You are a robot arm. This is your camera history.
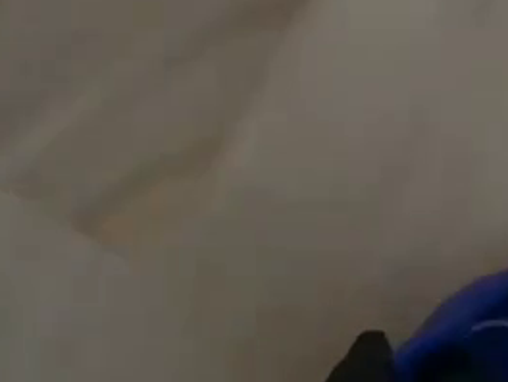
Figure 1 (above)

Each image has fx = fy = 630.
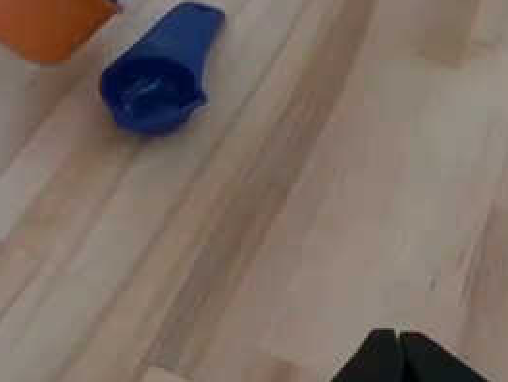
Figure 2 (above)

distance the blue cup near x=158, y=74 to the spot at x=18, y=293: 14.4 centimeters.
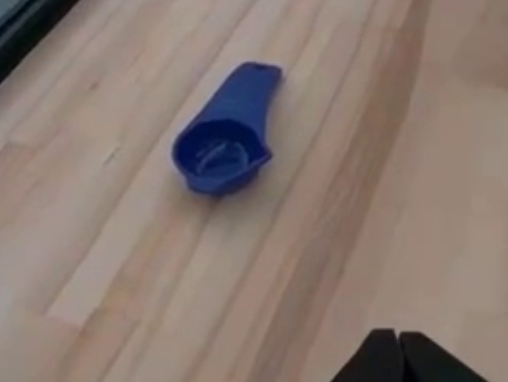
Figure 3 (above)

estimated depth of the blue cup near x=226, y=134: 39.0 centimeters.
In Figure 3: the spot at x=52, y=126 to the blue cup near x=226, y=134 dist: 12.3 centimeters.
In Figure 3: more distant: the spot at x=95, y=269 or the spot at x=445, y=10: The spot at x=445, y=10.
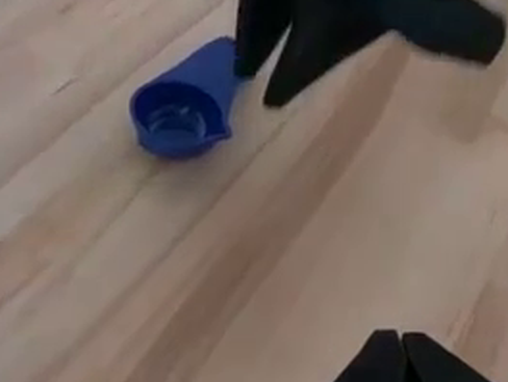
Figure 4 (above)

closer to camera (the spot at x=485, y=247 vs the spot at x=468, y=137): The spot at x=485, y=247.
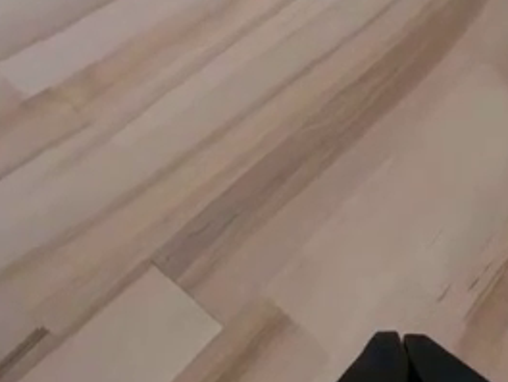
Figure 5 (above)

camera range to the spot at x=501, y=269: 33.8 centimeters.
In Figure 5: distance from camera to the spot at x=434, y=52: 41.0 centimeters.
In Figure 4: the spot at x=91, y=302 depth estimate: 31.5 centimeters.
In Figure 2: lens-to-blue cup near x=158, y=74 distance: 37.7 centimeters.
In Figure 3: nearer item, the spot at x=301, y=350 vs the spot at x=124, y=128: The spot at x=301, y=350.
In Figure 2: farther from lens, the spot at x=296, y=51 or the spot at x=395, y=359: The spot at x=296, y=51.
